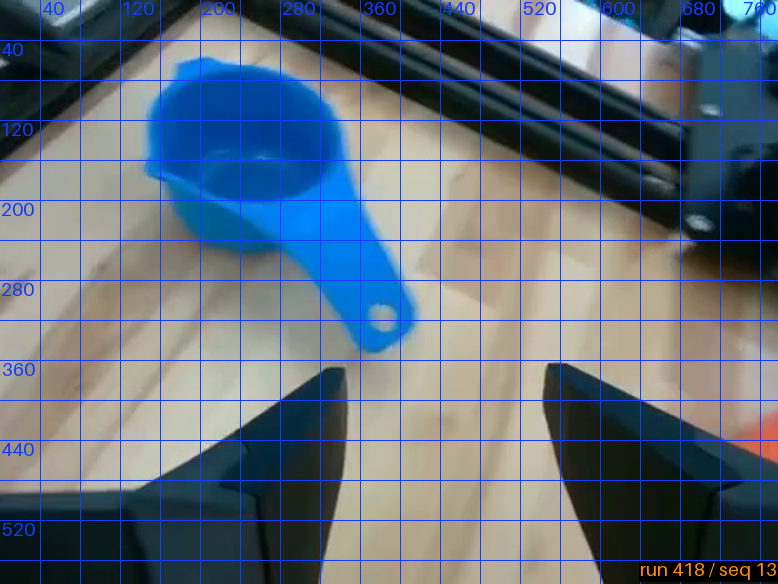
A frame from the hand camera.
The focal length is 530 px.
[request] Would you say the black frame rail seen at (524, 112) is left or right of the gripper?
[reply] right
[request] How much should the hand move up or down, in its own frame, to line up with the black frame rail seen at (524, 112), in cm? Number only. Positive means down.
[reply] -5.2
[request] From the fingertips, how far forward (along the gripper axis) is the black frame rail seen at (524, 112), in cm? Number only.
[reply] 23.5
